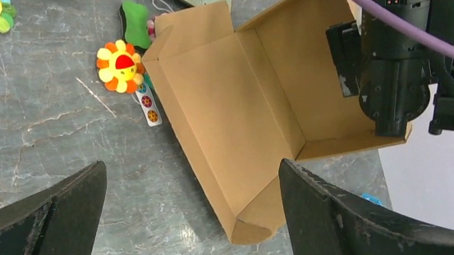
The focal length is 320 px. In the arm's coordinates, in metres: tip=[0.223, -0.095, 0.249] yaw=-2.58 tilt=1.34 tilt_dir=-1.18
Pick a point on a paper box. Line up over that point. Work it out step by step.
Paper box: pixel (216, 111)
Where the gripper would land: (59, 221)
Error right in the picture: about 0.205 m
Error up in the picture: about 0.181 m
Picture right, in the arm's axes = (cos(yaw), sin(yaw)) = (cos(-2.58), sin(-2.58)) = (-0.846, -0.533)
Picture up, in the arm's axes = (-sin(yaw), cos(yaw)) = (0.533, -0.846)
Move = error right * picture right + error up * picture up = 0.205 * (-0.846, -0.533) + 0.181 * (0.533, -0.846) = (-0.077, -0.262) m
New position = tip + move = (0.223, -0.095) + (-0.077, -0.262) = (0.146, -0.357) m
Length of the move = sqrt((-0.077)^2 + (-0.262)^2) = 0.273 m
Lined up before the move (within 0.02 m)? 0.273 >= 0.02, so no
